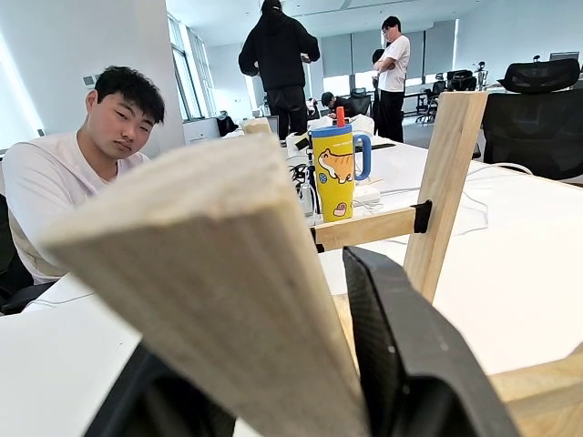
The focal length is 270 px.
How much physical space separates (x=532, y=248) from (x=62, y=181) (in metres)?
1.01

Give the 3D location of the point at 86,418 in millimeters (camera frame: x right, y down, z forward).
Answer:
(-212, 180, 274)

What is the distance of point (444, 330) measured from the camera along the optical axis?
56 mm

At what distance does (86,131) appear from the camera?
32.56 inches

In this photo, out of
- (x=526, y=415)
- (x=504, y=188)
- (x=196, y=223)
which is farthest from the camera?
(x=504, y=188)

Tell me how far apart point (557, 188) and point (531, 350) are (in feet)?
1.51

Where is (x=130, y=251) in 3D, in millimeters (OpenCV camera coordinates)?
(-24, 2, 41)

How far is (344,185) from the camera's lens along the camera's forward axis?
56.2 centimetres

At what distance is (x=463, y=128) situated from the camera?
0.577 ft

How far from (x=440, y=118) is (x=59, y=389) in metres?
0.47

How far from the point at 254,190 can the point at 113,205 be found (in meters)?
0.02

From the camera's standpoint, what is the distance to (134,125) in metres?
0.81

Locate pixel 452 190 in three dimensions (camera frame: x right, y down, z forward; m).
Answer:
(0.107, -0.033, 0.191)

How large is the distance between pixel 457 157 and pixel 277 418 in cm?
18.8

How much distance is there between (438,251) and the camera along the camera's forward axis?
0.693 feet

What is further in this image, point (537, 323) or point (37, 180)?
point (37, 180)

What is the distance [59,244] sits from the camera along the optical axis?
3.9 centimetres

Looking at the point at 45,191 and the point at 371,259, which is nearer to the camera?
the point at 371,259

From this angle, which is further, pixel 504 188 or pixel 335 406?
pixel 504 188

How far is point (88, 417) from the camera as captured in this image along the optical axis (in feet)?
0.90

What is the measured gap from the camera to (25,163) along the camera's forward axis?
69.7cm

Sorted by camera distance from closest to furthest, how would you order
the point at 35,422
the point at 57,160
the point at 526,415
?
the point at 526,415
the point at 35,422
the point at 57,160

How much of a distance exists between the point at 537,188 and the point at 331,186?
16.55 inches
